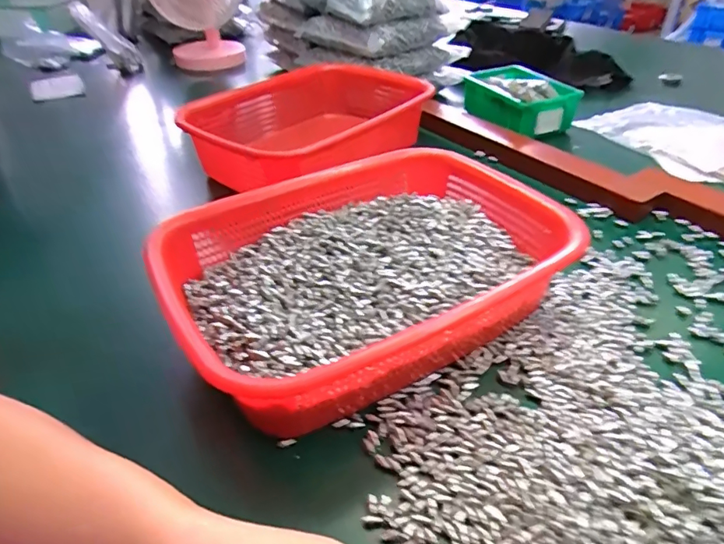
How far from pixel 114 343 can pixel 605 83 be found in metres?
1.276

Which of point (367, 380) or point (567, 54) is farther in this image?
point (567, 54)

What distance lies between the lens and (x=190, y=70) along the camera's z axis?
956 mm

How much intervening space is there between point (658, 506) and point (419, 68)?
2.265 feet

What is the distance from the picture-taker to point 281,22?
90.9 cm

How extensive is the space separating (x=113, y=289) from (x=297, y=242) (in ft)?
3.134

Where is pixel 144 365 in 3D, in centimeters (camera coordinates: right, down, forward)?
(-59.7, 25.7, 135.4)

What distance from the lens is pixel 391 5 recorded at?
70.3 centimetres

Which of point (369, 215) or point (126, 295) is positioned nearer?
point (369, 215)

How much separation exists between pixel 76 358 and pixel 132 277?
38.9cm

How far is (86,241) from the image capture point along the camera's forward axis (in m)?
1.072

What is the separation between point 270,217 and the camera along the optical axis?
413 millimetres

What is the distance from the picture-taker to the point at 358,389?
29.5cm

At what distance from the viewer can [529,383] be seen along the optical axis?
1.090ft

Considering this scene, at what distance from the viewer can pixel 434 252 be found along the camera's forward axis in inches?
15.09

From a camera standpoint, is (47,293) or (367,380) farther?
(47,293)

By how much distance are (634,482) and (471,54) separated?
0.737 meters

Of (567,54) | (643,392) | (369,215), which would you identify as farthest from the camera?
(567,54)

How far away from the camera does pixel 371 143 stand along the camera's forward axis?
0.567 meters

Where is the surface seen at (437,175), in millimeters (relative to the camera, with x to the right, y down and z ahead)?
(72, -91, 468)

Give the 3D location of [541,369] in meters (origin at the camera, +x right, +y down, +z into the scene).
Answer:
(0.124, 0.067, 0.340)

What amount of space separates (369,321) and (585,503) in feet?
0.538

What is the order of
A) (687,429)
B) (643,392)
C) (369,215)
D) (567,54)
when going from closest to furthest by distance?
(687,429)
(643,392)
(369,215)
(567,54)
